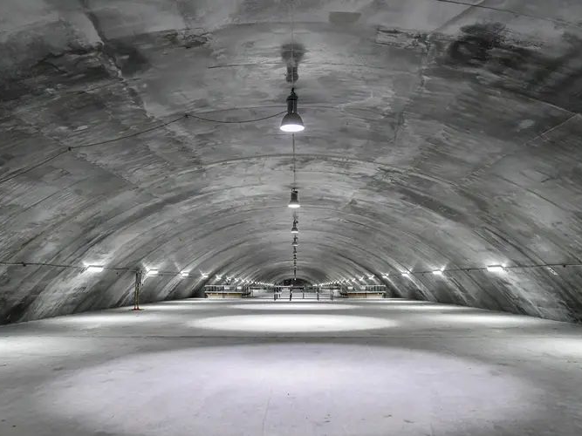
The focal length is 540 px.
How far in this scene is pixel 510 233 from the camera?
14.7 meters

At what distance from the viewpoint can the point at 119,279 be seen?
23.4 meters

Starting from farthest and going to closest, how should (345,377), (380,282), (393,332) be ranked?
(380,282) > (393,332) > (345,377)

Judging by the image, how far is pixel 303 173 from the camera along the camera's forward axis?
14585 mm

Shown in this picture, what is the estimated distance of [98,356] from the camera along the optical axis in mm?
10260

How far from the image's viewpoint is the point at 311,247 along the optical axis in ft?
117

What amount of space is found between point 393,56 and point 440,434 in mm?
4618

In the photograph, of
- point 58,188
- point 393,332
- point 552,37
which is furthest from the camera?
point 393,332

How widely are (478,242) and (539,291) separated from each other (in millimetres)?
2549

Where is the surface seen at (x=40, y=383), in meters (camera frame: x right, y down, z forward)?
(-3.53, 2.33, 7.69)

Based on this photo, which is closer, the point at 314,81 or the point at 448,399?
the point at 448,399

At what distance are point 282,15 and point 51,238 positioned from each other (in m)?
10.6

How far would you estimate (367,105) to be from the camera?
355 inches

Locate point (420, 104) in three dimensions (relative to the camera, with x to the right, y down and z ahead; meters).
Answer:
(2.05, -1.81, 8.65)

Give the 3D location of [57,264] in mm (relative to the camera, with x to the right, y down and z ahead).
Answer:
(-7037, 1405, 16409)

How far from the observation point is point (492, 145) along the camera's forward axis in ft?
31.7

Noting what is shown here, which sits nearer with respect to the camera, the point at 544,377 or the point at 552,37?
the point at 552,37

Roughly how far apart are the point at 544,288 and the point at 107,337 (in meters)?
12.9

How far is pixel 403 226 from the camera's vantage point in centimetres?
1992

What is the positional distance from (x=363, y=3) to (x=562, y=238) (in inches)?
359

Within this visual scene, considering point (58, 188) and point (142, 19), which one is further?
point (58, 188)

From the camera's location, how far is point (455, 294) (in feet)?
88.6

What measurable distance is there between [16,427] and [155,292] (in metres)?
25.7
